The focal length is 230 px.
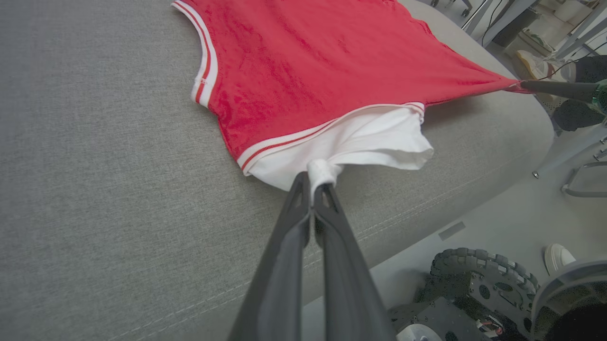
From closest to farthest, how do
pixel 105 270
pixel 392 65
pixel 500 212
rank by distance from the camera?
pixel 105 270
pixel 392 65
pixel 500 212

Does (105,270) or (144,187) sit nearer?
(105,270)

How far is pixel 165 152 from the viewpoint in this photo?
180 millimetres

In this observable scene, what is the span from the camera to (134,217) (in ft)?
0.511

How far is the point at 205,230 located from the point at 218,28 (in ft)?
0.726

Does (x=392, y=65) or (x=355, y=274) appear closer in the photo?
(x=355, y=274)

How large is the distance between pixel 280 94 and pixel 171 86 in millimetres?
100

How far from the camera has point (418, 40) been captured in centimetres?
39.8

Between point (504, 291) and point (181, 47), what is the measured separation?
65.8 centimetres

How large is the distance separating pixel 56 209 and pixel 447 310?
58.2 cm

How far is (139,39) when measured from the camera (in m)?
0.223

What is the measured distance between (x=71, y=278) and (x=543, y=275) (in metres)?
1.089

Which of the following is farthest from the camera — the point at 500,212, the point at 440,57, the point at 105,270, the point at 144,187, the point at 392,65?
the point at 500,212

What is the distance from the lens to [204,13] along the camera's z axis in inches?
10.19

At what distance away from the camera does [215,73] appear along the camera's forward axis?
0.711 ft

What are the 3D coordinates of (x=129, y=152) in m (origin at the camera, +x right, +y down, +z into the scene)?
(-0.131, -0.007, 0.171)

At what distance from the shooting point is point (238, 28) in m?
0.261

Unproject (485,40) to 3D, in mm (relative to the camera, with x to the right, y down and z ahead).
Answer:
(937, -628, 1148)

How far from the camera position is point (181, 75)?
0.708 feet

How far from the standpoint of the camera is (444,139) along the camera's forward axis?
302 millimetres

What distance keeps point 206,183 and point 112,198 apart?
62mm

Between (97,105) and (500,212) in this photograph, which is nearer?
(97,105)

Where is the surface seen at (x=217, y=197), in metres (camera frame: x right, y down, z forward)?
(-0.067, 0.027, 0.179)
